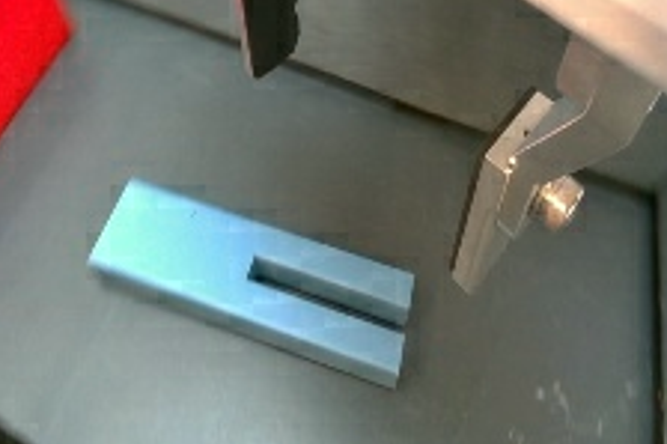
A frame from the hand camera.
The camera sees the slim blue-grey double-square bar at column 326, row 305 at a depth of 0.227 m.
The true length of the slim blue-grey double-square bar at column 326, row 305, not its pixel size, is 0.148 m.
